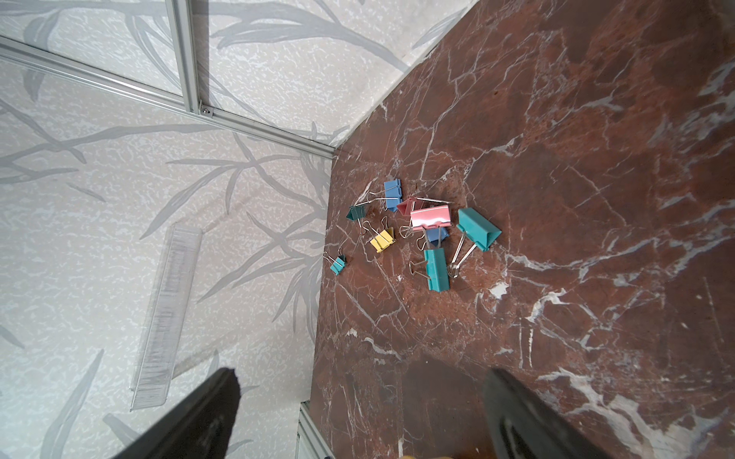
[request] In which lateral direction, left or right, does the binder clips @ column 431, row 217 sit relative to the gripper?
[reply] Right.
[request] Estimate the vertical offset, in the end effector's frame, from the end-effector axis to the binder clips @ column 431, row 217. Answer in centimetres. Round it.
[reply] 5 cm down.
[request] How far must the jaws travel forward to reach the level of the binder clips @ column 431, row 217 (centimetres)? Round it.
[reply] 25 cm.
